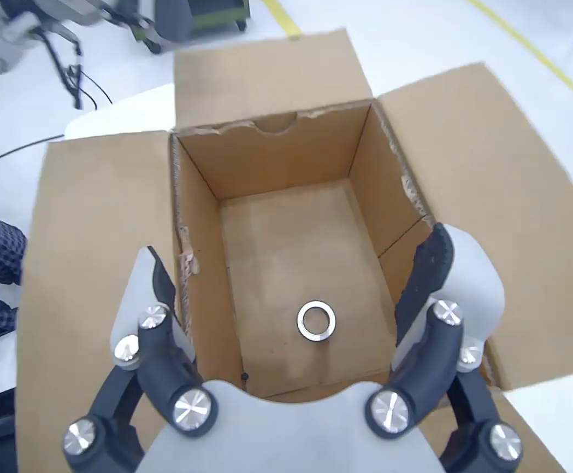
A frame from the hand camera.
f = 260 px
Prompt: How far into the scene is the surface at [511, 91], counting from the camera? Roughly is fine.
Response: 135 cm.

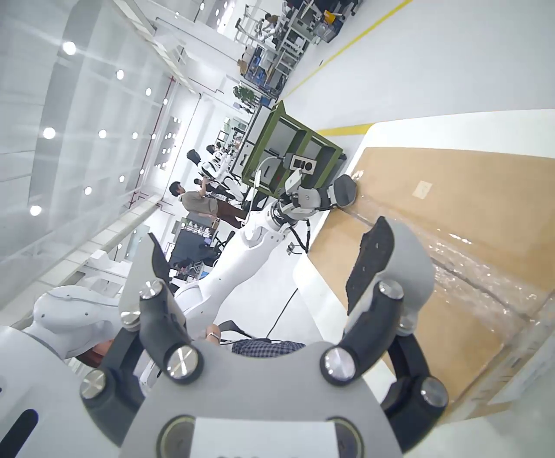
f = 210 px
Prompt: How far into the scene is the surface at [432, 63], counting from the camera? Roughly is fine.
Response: 129 cm.

